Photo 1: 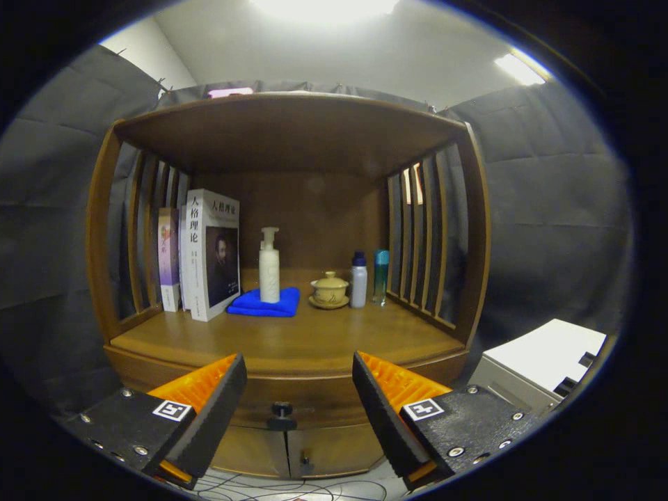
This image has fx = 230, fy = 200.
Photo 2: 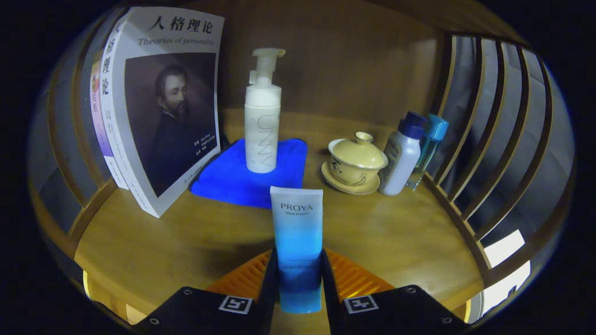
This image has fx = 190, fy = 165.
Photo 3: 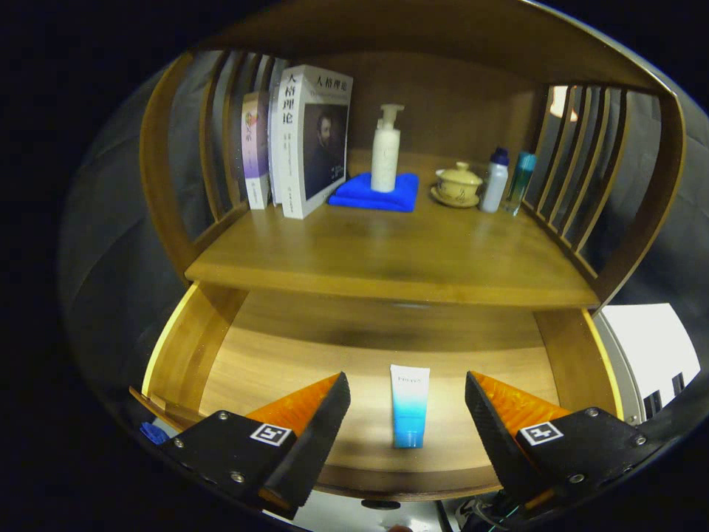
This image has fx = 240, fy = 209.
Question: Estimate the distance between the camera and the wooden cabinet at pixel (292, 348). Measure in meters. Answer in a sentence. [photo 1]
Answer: The camera sees the wooden cabinet at pixel (292, 348) at a depth of 0.284 m.

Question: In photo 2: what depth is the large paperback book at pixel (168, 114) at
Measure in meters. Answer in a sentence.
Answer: The large paperback book at pixel (168, 114) sits 0.153 m from the camera.

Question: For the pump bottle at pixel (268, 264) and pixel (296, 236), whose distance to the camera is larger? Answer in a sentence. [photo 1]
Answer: Of the pump bottle at pixel (268, 264) and pixel (296, 236), the one sitting further away is pixel (296, 236).

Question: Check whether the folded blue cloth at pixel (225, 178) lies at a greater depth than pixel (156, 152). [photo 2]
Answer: yes

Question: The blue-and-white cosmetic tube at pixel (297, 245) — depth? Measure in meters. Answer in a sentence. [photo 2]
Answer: In camera coordinates, the blue-and-white cosmetic tube at pixel (297, 245) has a depth of 0.117 m.

